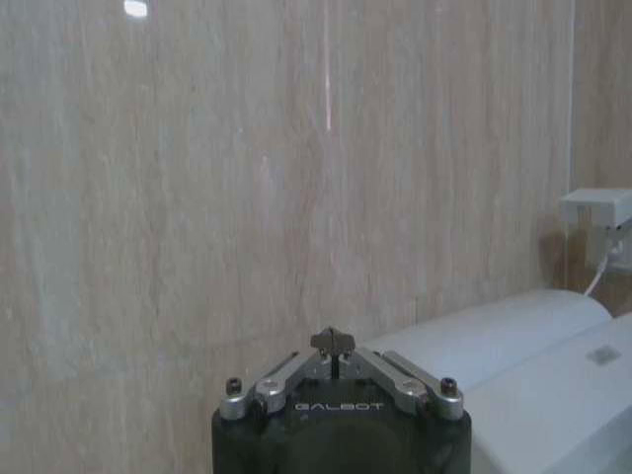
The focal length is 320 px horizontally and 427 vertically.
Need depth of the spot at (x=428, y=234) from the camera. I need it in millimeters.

About 537 mm from the camera.

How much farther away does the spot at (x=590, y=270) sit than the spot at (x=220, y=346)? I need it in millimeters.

Approximately 339 mm.

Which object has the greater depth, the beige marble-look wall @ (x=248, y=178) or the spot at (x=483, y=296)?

the spot at (x=483, y=296)

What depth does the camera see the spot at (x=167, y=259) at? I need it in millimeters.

Its depth is about 353 mm.

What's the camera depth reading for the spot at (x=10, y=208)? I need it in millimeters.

The camera is 291 mm from the spot at (x=10, y=208).

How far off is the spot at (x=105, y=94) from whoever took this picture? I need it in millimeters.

Approximately 319 mm.

